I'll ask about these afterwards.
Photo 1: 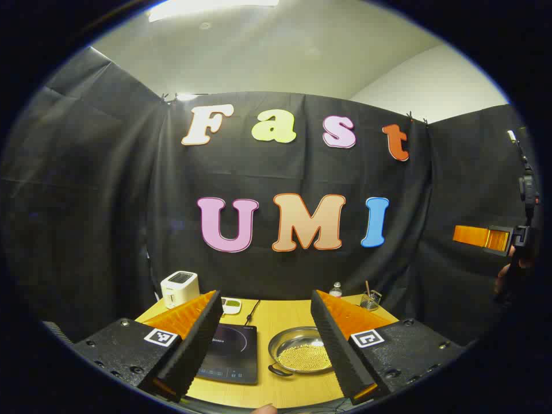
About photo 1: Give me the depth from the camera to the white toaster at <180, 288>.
The camera sees the white toaster at <180, 288> at a depth of 0.599 meters.

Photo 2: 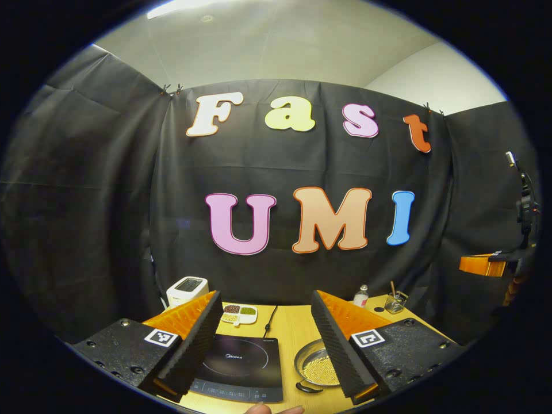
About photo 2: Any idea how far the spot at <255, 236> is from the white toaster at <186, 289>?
Going straight from the spot at <255, 236> to the white toaster at <186, 289> covers 0.372 meters.

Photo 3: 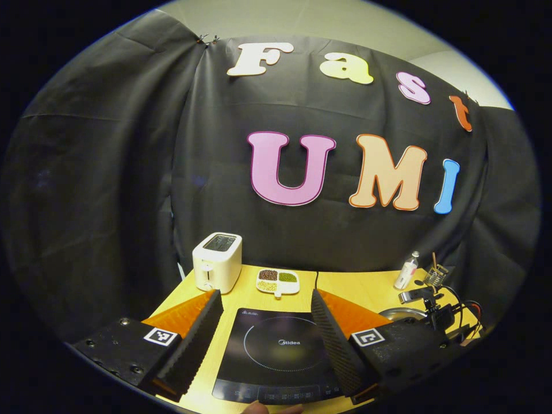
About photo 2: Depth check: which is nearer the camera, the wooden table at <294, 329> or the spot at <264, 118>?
Looking at the wooden table at <294, 329> and the spot at <264, 118>, what sits nearer the lens is the wooden table at <294, 329>.

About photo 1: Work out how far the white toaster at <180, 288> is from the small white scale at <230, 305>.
The distance of the white toaster at <180, 288> from the small white scale at <230, 305> is about 0.257 meters.

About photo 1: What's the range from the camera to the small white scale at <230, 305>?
The depth of the small white scale at <230, 305> is 0.714 meters.

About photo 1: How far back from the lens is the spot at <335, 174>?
The z-distance from the camera to the spot at <335, 174> is 0.847 meters.

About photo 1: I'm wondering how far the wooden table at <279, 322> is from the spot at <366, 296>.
The straight-line distance between the spot at <366, 296> and the wooden table at <279, 322> is 0.451 meters.

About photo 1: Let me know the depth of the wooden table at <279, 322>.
Relative to the camera, the wooden table at <279, 322> sits at a depth of 0.628 meters.

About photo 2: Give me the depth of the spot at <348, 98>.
From where the picture was taken, the spot at <348, 98> is about 0.735 meters away.

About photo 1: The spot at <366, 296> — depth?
The spot at <366, 296> appears at a camera distance of 0.736 meters.

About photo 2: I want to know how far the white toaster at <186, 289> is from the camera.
Looking through the camera, the white toaster at <186, 289> is about 0.575 meters away.

